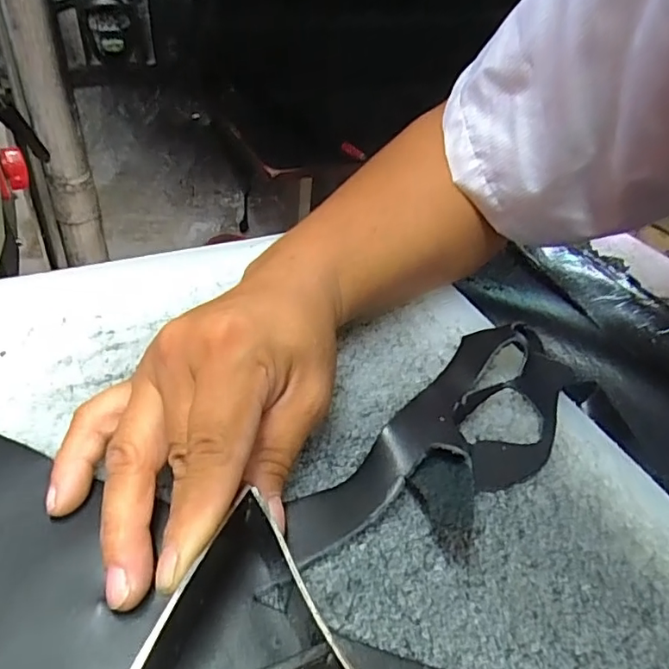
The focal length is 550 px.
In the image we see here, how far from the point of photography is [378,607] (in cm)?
19.5

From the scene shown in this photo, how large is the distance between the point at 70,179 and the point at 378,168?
4.161ft

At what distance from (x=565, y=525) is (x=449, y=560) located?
5.4cm

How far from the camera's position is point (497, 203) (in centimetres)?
30.7

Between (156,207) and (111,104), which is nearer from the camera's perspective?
(111,104)

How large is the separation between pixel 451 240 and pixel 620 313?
0.149 m

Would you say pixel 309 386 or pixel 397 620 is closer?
pixel 397 620

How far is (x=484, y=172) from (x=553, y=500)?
0.174m

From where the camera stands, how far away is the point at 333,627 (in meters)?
0.189

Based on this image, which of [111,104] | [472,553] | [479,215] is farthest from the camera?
[111,104]

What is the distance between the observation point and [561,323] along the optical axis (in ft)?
1.217

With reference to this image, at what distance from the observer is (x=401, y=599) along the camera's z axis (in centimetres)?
19.8

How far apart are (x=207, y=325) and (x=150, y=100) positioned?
4.656ft

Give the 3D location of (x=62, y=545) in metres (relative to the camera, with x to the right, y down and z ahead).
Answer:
(-0.100, 0.077, 0.200)

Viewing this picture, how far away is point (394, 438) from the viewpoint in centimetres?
23.1

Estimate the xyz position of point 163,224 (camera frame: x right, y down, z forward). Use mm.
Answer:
(-543, -349, 1724)

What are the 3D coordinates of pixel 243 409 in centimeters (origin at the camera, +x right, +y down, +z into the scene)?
(-3.1, 2.6, 18.8)

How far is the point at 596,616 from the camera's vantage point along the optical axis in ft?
0.651

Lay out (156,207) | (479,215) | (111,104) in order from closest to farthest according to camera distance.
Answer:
(479,215), (111,104), (156,207)

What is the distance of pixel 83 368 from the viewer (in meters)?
0.271

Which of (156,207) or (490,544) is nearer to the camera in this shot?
(490,544)

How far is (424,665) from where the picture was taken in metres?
0.180

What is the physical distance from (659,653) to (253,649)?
5.43 inches
